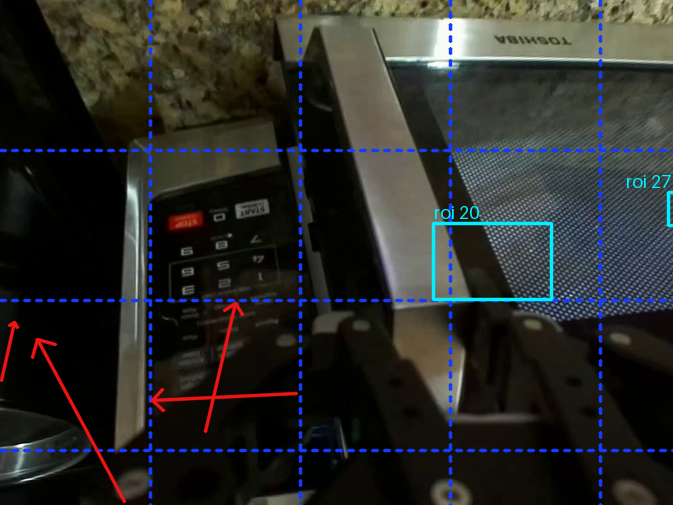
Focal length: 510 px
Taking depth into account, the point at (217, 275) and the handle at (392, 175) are 0.145 metres apart.
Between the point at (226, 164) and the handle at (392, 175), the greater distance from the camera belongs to the point at (226, 164).
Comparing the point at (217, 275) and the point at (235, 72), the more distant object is the point at (235, 72).
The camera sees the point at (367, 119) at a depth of 0.192 metres.
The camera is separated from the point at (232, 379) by 0.104 metres.
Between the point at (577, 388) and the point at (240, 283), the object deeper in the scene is the point at (240, 283).
